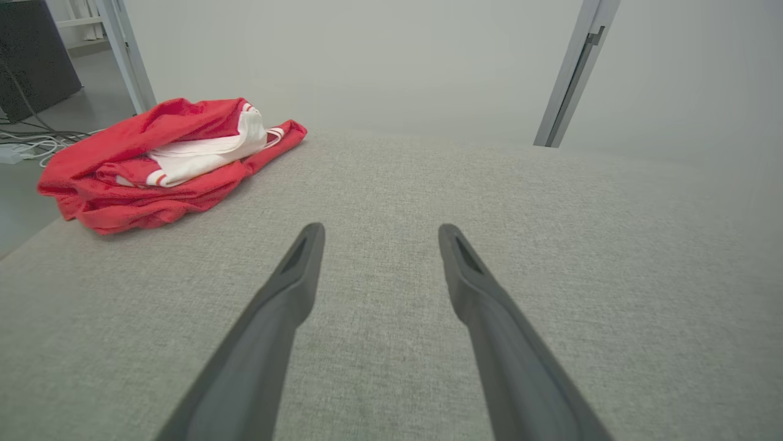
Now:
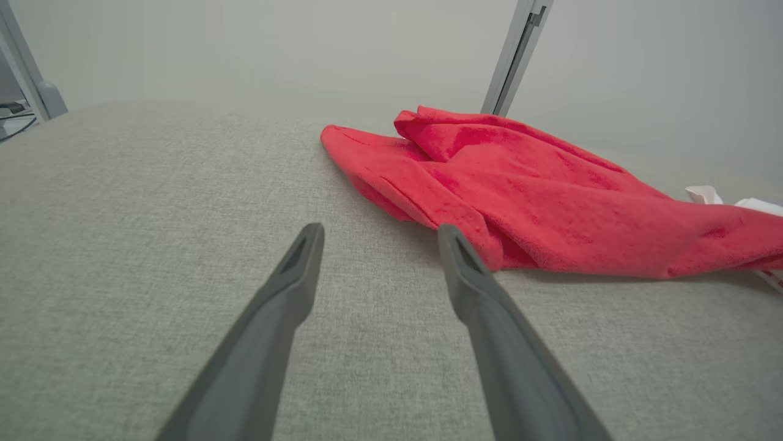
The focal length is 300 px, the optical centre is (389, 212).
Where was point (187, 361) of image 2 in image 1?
[325, 309]
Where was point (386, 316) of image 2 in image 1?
hidden
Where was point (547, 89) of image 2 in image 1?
[607, 105]
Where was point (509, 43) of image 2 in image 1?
[567, 62]
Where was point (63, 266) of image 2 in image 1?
[228, 243]
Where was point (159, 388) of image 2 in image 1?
[308, 324]
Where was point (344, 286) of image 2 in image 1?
[432, 266]
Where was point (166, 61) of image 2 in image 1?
[258, 92]
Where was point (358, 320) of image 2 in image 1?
[446, 290]
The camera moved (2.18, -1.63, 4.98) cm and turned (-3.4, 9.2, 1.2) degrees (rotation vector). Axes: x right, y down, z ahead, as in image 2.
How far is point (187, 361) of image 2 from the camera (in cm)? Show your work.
Same point in image 1: (325, 309)
Lens distortion: small
Corrected for the turn = (325, 309) rotated by (3.4, -9.2, -1.2) degrees = (276, 296)
Shift in x = 276 − 187 = 89 px
Pixels from centre = 276 − 389 = -113 px
Depth = (focal length × move right − pixels from centre × move ahead) / shift = (300 × 2.18 − (-113) × 4.98) / 89 = (654 − (-562.74)) / 89 = 1216.74 / 89 = 13.7 cm
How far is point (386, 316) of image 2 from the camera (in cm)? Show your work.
Same point in image 1: hidden, so can't triangulate
Depth ≈ 15.8 cm
